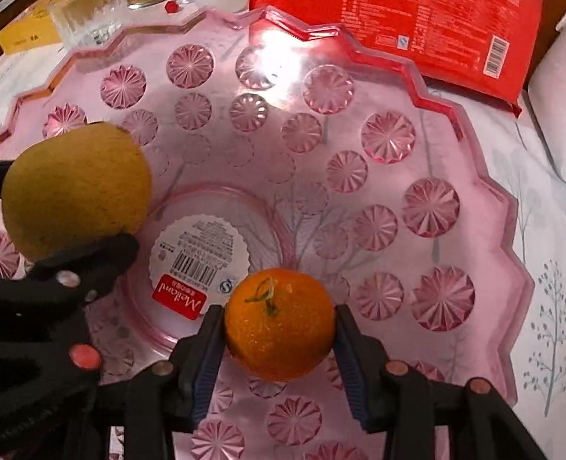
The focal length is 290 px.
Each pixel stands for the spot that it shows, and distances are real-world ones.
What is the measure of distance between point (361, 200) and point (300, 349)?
0.085 m

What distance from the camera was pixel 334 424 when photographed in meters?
0.096

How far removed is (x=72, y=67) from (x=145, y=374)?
17.3 cm

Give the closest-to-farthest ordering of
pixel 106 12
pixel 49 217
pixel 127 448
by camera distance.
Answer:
pixel 127 448, pixel 49 217, pixel 106 12

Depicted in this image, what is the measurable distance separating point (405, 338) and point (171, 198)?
0.468 ft

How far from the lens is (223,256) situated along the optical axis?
148 mm

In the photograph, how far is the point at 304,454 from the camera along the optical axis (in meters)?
0.088

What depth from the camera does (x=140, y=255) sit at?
5.70 inches

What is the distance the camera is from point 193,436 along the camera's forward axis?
0.096 m

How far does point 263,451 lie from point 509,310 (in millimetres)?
111

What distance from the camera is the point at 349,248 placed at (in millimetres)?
145

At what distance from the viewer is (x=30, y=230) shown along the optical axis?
0.078 m

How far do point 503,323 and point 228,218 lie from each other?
0.143m

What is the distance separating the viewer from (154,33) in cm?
13.7

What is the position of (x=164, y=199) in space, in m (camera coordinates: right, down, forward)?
(-0.069, -0.018, 0.160)

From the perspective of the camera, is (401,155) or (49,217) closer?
(49,217)

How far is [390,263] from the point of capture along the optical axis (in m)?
0.130

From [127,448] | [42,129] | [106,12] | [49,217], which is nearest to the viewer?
[127,448]

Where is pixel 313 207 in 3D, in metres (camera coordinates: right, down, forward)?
(0.017, -0.013, 0.158)

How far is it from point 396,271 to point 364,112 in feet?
0.281

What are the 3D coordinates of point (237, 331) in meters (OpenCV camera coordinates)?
(-0.016, 0.035, 0.096)

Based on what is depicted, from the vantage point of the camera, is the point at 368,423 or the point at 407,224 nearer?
the point at 368,423

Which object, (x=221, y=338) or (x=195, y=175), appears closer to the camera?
(x=221, y=338)
